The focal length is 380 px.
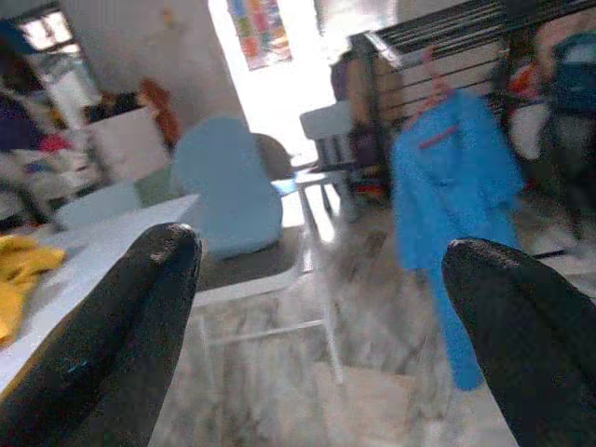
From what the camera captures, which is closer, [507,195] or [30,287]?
[30,287]

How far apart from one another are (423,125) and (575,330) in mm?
793

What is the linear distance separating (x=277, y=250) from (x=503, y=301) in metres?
1.00

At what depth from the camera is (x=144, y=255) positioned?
0.08 metres

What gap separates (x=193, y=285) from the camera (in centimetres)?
9.4

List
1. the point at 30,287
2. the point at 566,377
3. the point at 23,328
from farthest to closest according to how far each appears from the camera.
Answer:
the point at 30,287 > the point at 23,328 > the point at 566,377

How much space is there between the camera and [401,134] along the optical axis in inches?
31.00

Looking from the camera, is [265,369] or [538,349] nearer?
[538,349]

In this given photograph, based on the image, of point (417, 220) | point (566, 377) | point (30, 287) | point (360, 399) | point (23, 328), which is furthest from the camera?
point (360, 399)

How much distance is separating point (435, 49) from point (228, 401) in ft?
3.66

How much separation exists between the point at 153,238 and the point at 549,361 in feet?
0.27

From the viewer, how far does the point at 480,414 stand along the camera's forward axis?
36.12 inches

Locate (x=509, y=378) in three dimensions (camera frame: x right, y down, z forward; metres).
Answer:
(0.043, 0.032, 0.078)

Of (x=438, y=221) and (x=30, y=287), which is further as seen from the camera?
(x=438, y=221)

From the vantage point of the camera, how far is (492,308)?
0.08 metres

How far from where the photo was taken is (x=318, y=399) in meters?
1.08

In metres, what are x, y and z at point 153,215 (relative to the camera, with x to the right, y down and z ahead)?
(-0.268, -0.013, 0.687)

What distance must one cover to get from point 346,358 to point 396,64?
2.813 ft

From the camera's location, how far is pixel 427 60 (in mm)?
797

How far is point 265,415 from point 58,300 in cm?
77.6

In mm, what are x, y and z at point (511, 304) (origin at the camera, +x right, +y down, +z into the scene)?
(42, 17, 76)

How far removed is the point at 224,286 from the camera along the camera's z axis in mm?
961

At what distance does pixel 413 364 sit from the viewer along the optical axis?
110.5 centimetres
